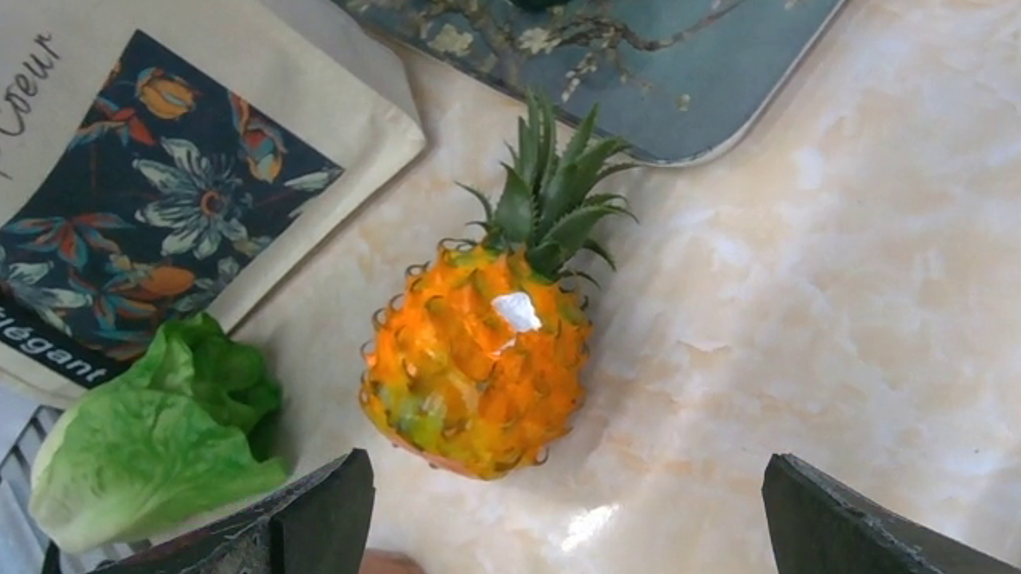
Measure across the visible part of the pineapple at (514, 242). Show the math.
Actual span: about 17.8 cm
Edges: (444, 466), (554, 118)
Span in pixels = sqrt((554 - 444)^2 + (466 - 118)^2) = 365 px
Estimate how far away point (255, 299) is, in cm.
49.9
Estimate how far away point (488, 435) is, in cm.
29.2
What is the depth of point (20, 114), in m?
0.348
